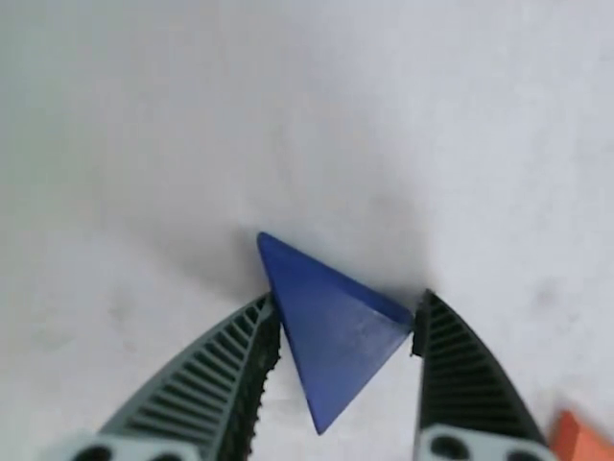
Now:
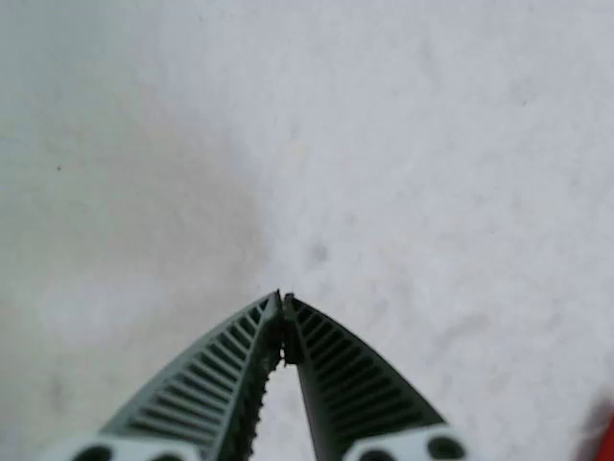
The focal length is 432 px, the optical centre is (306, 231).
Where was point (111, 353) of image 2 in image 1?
out of view
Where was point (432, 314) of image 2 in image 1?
hidden
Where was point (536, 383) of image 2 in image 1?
out of view
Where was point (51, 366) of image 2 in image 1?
out of view
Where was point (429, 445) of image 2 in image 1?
on the gripper
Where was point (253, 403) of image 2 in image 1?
on the gripper
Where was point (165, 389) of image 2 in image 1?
on the gripper
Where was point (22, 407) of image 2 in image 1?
out of view
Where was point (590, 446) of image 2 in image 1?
out of view
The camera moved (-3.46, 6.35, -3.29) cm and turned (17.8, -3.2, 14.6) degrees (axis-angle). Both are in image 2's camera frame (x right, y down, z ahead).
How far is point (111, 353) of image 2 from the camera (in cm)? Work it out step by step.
In image 1: out of view, so can't triangulate
Depth ~ 14.4 cm
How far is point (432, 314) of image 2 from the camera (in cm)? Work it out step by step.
In image 1: hidden, so can't triangulate
Depth ~ 14.4 cm
